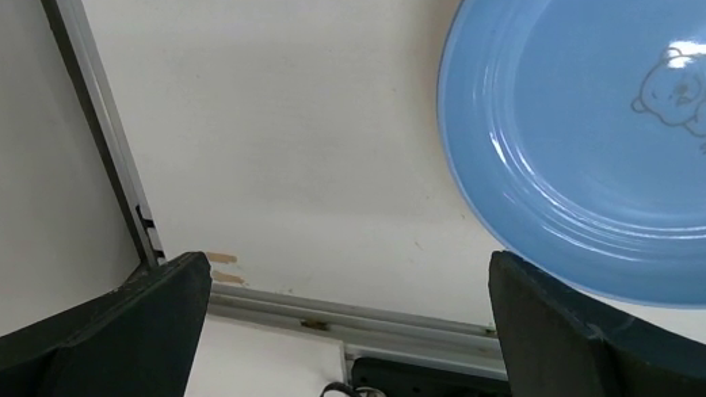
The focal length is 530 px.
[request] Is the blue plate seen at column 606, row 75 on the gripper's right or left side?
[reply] Right.
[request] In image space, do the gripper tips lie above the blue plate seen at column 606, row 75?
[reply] No.
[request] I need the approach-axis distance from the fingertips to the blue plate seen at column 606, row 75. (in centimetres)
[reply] About 10.3 cm.
